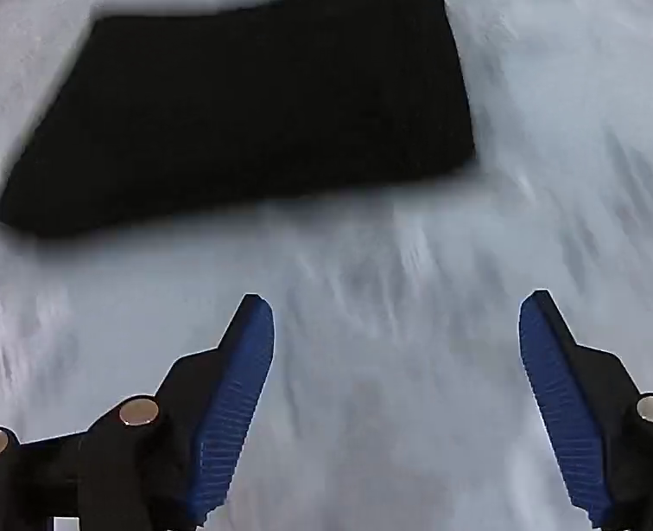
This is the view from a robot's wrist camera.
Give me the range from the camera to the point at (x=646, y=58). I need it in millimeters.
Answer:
around 271 mm
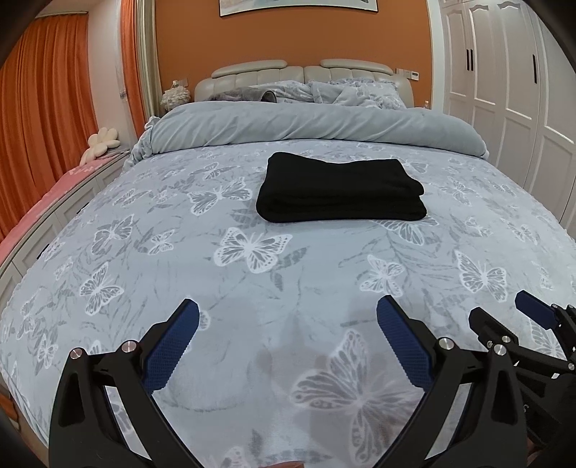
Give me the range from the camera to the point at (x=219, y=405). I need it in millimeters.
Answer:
around 151 mm
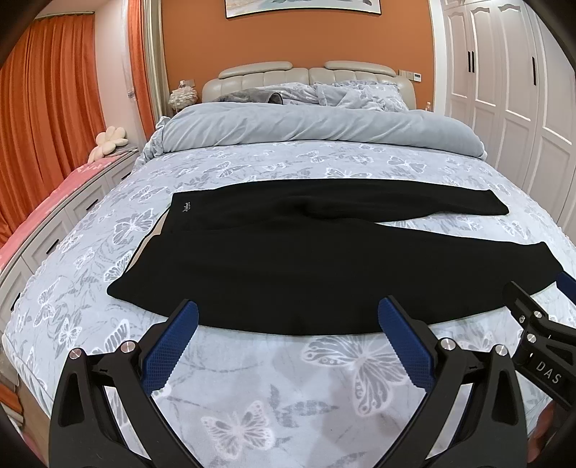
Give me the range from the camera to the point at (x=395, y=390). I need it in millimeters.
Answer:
around 164 mm
